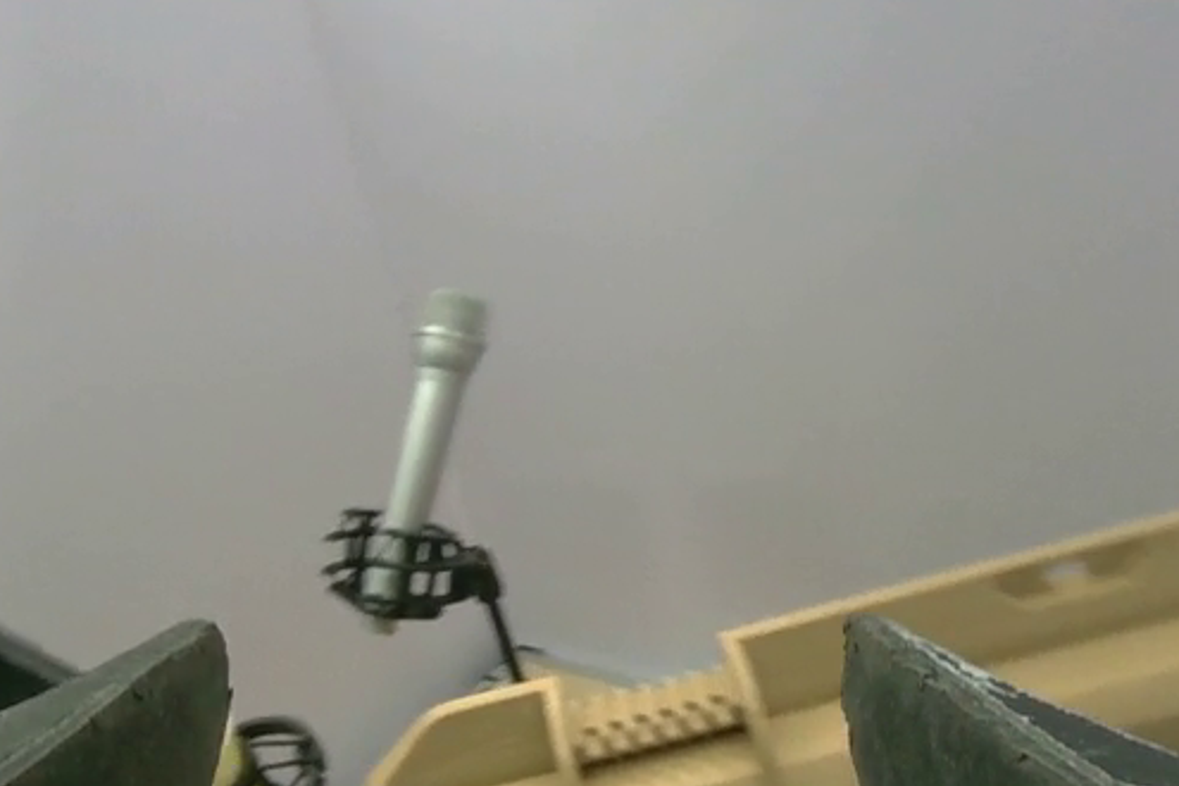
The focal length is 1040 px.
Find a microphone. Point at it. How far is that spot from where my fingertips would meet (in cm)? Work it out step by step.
Where the fingertips would meet: pixel (522, 696), depth ≈ 14.8 cm
Microphone: pixel (451, 341), depth ≈ 66.9 cm
Ahead = object depth − fingertip depth = 66.9 − 14.8 = 52.1 cm
Right of the fingertips ≈ -5.3 cm
Down from the fingertips ≈ -13.6 cm
Straight-line distance = √(ahead² + right² + down²) = √(52.1² + (-5.3)² + (-13.6)²) = 54.1 cm
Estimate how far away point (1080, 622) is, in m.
0.298
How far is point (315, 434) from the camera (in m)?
0.955
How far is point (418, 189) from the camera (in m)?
0.916
